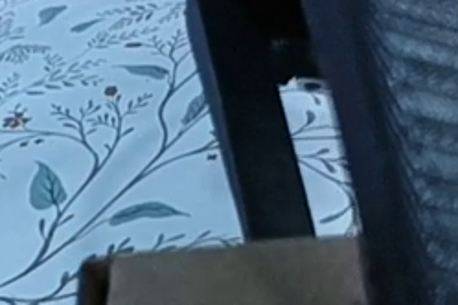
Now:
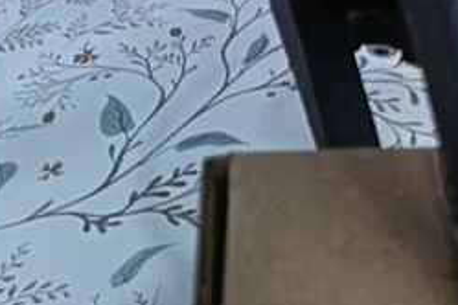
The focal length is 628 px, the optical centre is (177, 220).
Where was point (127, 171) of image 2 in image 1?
[58, 249]
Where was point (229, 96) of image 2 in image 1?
[166, 161]
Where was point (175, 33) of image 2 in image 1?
[110, 92]
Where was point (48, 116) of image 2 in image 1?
out of view
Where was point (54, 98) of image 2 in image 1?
out of view
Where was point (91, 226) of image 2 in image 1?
out of view
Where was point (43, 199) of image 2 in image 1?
out of view
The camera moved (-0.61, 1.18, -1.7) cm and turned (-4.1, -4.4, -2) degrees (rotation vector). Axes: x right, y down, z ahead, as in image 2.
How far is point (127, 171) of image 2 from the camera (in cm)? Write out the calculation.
Same point in image 1: (58, 249)
Lens distortion: small
Without the rotation = (58, 249) rotated by (4.1, 4.4, 2) degrees = (107, 201)
Shift in y = 201 − 171 = 30 px
Pixels from centre = 201 − 220 = -19 px
Depth = (focal length × move down − pixels from centre × move ahead) ÷ shift = (628 × 1.18 − (-19) × (-1.7)) ÷ 30 = (741.04 − 32.3) ÷ 30 = 708.74 ÷ 30 = 23.6 cm
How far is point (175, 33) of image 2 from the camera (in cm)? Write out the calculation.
Same point in image 1: (110, 92)
Lens distortion: too large to triangulate
Estimated depth ≈ 30.5 cm
